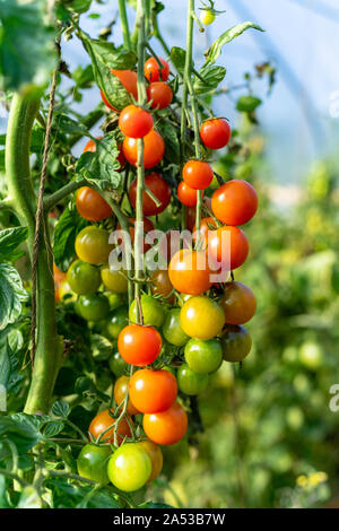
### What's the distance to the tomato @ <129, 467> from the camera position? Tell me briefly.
Looks like 47.1 cm.

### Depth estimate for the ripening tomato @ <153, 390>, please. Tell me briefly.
Its depth is about 47.9 cm.

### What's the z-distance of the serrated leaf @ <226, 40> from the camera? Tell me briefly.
Its depth is about 52.3 cm.

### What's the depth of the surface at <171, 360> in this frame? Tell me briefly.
53.0 cm, roughly.

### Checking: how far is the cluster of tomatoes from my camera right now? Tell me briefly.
Maybe 54.4 cm.

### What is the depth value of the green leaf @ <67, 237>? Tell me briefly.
Around 59.5 cm.

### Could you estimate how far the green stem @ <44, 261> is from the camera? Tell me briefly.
54.6 cm.

